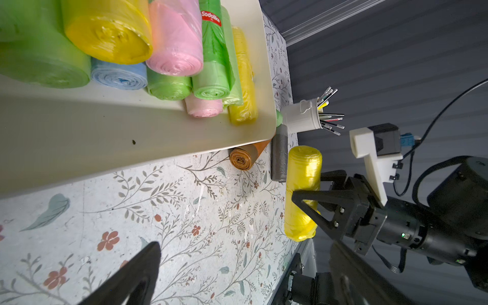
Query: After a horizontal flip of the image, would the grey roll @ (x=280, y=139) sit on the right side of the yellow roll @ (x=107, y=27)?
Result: No.
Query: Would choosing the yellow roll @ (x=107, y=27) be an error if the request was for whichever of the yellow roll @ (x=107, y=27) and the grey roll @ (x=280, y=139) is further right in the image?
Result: Yes.
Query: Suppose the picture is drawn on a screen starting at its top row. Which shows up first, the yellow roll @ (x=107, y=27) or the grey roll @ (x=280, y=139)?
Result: The yellow roll.
